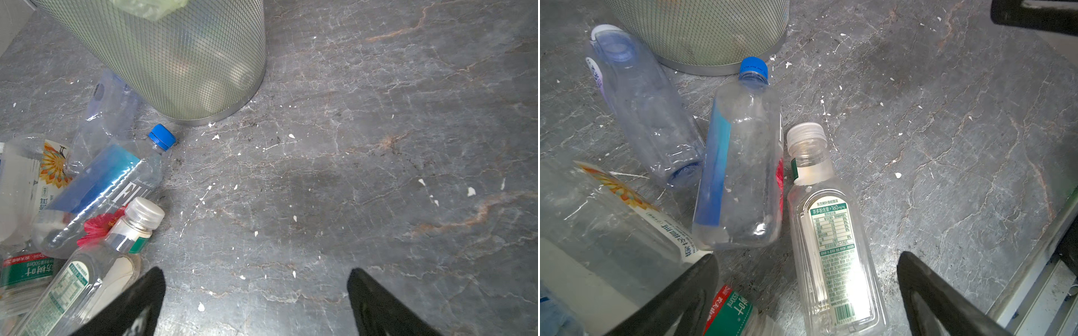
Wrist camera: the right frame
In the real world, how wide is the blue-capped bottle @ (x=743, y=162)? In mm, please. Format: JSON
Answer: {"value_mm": 62}
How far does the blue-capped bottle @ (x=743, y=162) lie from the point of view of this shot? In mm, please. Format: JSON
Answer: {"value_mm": 150}
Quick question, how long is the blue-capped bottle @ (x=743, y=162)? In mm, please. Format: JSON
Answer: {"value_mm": 176}
